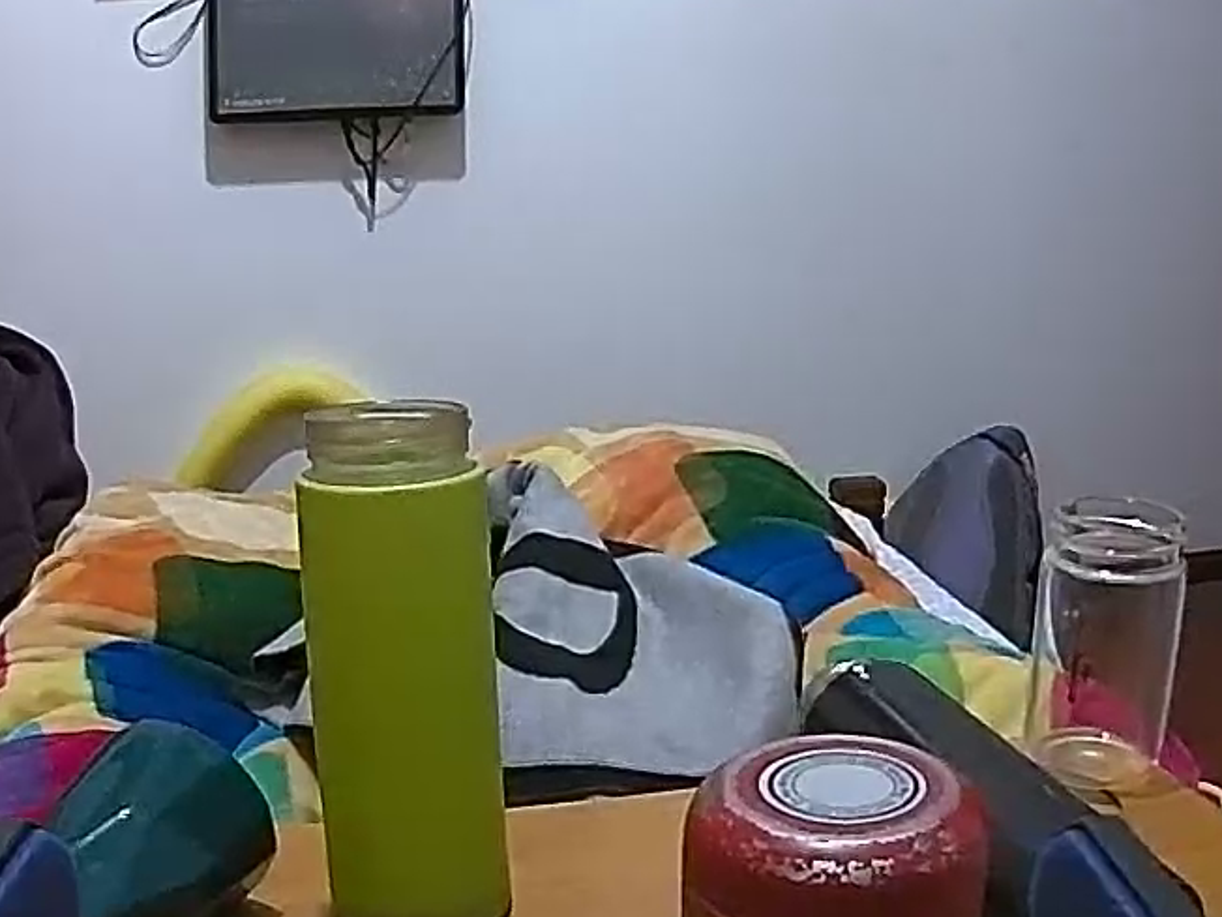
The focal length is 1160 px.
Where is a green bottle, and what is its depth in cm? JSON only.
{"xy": [396, 586], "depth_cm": 35.3}
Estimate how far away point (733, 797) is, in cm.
21.4
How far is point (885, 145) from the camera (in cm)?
195.6
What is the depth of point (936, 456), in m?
2.142
